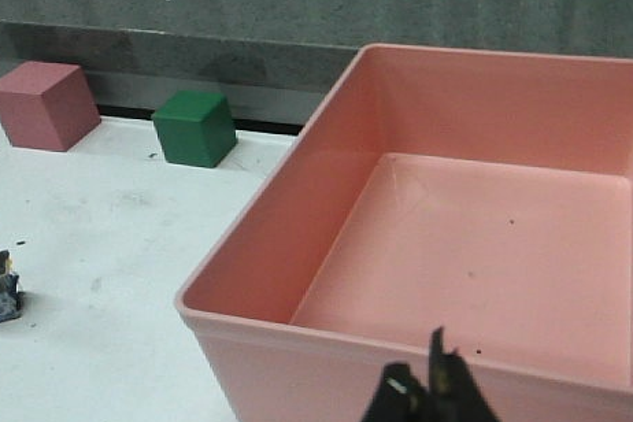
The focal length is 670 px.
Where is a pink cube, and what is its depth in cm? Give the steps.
Location: (41, 100)
Edge pixels: (25, 63), (67, 148)
Apparent size = √((67 - 25)² + (148 - 63)²) = 95 px
Real size ≈ 9.1 cm
Depth = focal length · real size / apparent size = 670 · 9.1 / 95 = 64.2 cm
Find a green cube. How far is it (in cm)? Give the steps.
Location: (193, 123)
Edge pixels: (185, 91), (204, 165)
Apparent size = √((204 - 185)² + (165 - 91)²) = 76 px
Real size ≈ 7.1 cm
Depth = focal length · real size / apparent size = 670 · 7.1 / 76 = 62.6 cm
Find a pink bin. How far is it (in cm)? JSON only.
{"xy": [480, 195], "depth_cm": 55.9}
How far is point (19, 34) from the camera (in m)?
0.658
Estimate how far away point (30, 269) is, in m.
0.509
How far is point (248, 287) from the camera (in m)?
0.394
